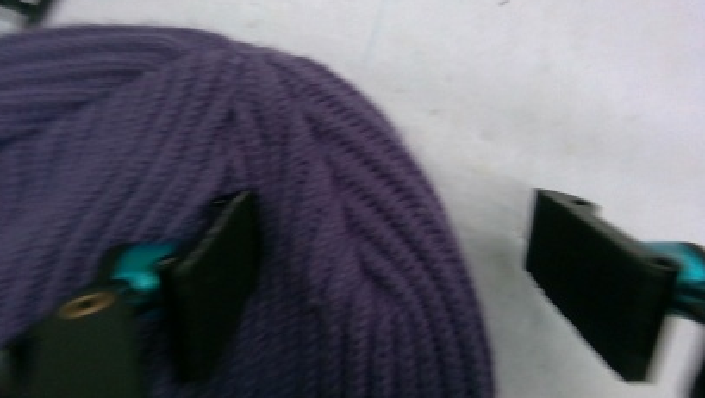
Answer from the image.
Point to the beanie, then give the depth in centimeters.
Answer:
(290, 205), 9.0 centimeters
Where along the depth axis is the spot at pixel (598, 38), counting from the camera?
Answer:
12.1 centimeters
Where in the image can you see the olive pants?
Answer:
not in this picture
